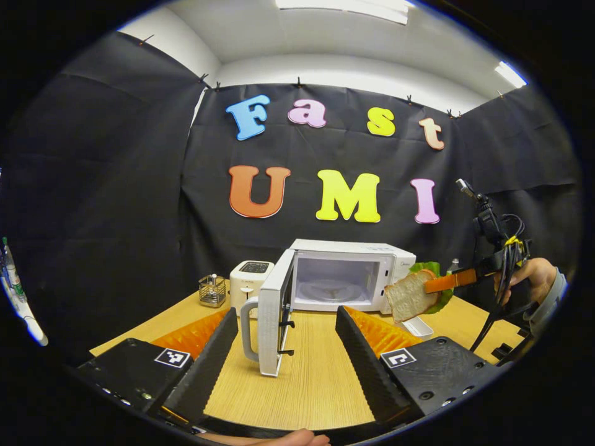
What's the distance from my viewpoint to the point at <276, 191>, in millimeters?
Approximately 962 mm.
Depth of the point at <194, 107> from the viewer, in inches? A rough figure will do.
It's 34 in away.
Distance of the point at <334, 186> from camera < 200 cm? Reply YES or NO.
YES.
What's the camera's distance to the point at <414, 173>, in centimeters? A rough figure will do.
About 96 cm from the camera.
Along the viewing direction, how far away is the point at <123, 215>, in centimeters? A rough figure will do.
Close to 58 cm.
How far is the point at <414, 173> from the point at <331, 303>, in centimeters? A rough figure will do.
About 92 cm apart.
